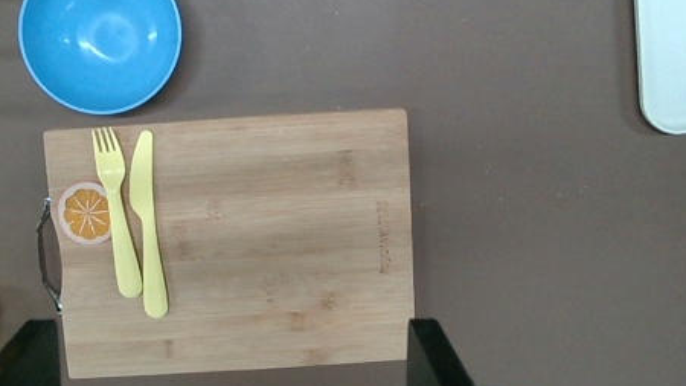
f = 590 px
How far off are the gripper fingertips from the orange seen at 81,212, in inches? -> The gap is 16.1 in.
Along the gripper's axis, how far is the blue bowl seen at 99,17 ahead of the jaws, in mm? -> Around 368 mm to go.
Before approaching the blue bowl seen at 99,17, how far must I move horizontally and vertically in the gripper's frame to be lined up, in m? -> The sideways and vertical offset from the gripper's axis to the blue bowl seen at 99,17 is 0.142 m left and 0.111 m up.
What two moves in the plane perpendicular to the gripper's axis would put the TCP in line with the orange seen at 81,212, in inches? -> The alignment correction needed for the orange seen at 81,212 in the gripper's own frame is 6.4 in left and 2.5 in down.
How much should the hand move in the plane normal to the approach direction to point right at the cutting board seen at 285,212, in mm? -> To line the gripper up with the cutting board seen at 285,212 in its own frame, it should move 23 mm right and 65 mm down.
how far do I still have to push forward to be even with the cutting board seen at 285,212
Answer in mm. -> Around 371 mm forward.
